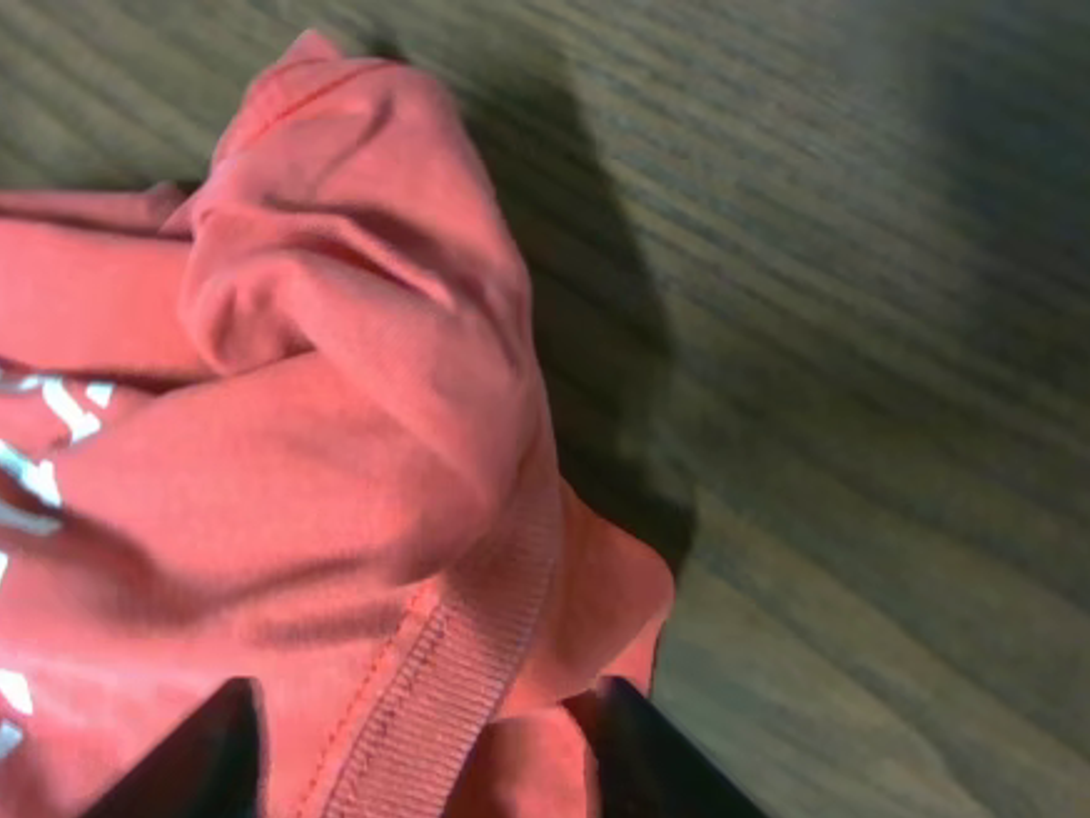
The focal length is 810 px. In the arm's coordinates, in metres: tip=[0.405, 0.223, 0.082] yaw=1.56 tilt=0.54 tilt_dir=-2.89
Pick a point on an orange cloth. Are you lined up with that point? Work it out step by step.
Orange cloth: at (123, 477)
Spot straight below the gripper: (459, 687)
Offset right in the picture ≈ -0.069 m
Offset up in the picture ≈ 0.033 m
Picture right, in the arm's axes = (cos(yaw), sin(yaw)) = (cos(1.56), sin(1.56)) = (0.011, 1.000)
Picture up, in the arm's axes = (-sin(yaw), cos(yaw)) = (-1.000, 0.011)
Move = offset right × picture right + offset up × picture up = -0.069 × (0.011, 1.000) + 0.033 × (-1.000, 0.011) = (-0.034, -0.069) m
New position = tip + move = (0.405, 0.223) + (-0.034, -0.069) = (0.371, 0.154) m
Length of the move = √((-0.034)² + (-0.069)²) = 0.077 m
Lined up (within 0.02 m)? 0.077 ≥ 0.02, so no
